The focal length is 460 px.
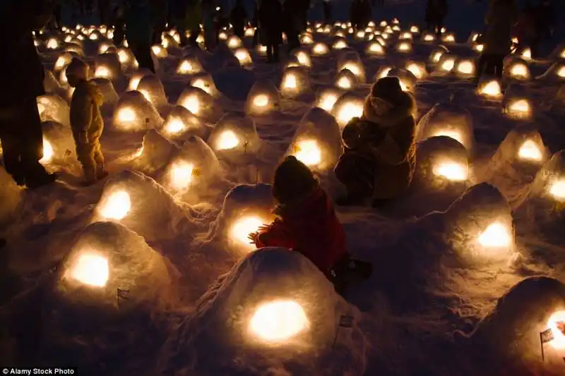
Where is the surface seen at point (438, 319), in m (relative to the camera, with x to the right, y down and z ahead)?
(1.14, 0.96, 3.34)

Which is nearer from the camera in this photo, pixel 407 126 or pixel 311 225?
pixel 311 225

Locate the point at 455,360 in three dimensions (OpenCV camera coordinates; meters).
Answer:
(1.11, 1.11, 2.95)

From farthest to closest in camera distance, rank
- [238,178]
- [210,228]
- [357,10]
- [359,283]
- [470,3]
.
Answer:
[470,3]
[357,10]
[238,178]
[210,228]
[359,283]

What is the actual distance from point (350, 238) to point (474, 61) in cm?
868

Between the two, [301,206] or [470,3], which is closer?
[301,206]

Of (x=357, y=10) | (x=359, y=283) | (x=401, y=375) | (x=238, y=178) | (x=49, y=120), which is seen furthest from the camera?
(x=357, y=10)

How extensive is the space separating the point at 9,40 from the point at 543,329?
17.1 ft

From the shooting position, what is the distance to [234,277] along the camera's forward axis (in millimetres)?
3072

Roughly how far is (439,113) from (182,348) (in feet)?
15.4

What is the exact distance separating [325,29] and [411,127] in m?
17.3

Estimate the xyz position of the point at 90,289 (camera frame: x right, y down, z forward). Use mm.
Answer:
(-1367, 725, 3275)

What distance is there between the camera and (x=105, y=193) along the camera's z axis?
4484 millimetres

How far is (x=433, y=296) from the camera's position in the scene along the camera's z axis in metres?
3.57

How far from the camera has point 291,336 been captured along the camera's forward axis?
2.87 m

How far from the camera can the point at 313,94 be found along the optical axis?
30.8ft

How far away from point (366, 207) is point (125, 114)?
4.41 m

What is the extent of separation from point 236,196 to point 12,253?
2.10 m

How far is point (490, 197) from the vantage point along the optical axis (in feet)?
12.7

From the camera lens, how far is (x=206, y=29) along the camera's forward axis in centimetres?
1445

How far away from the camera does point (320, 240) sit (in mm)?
3424

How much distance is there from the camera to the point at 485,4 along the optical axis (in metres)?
24.0

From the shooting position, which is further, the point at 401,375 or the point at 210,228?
the point at 210,228
